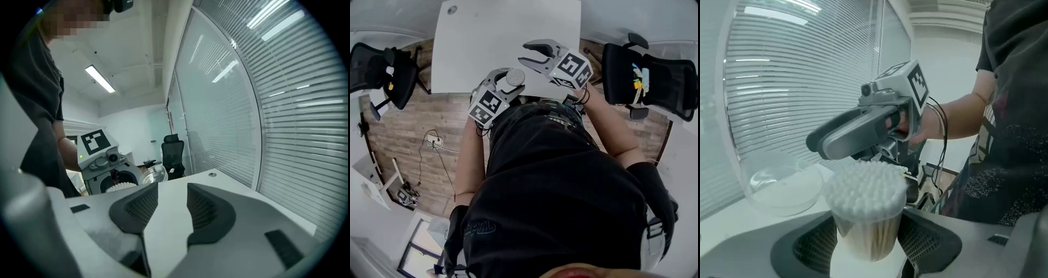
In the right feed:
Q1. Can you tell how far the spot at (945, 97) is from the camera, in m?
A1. approx. 1.781 m

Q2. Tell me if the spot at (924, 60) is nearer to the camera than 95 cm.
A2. no

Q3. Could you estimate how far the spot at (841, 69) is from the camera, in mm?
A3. approx. 654 mm

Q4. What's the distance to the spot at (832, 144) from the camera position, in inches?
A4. approx. 3.9 in

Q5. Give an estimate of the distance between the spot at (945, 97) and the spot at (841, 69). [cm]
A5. approx. 184.5 cm

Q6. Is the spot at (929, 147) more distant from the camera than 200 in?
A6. no

